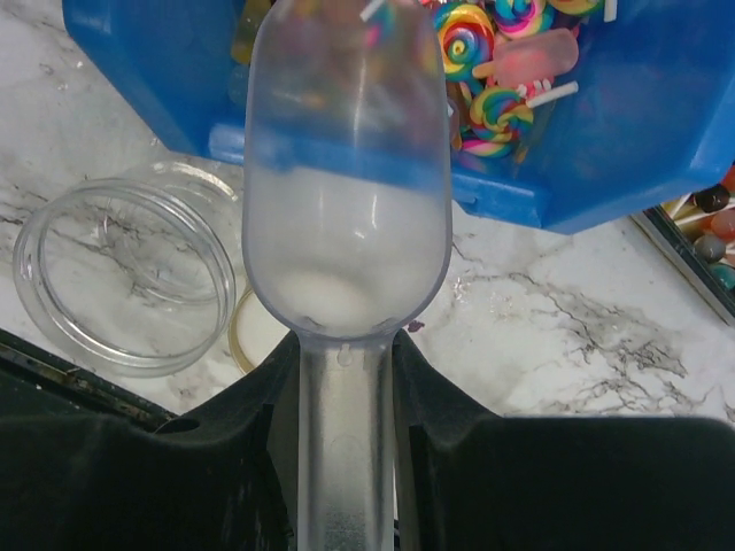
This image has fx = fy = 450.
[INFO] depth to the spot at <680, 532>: 0.028 m
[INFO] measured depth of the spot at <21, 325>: 0.254 m
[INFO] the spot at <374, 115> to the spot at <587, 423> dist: 0.106 m
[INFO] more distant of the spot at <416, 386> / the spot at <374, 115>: the spot at <374, 115>
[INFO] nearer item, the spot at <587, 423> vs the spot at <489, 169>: the spot at <587, 423>
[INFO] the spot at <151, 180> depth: 0.217 m
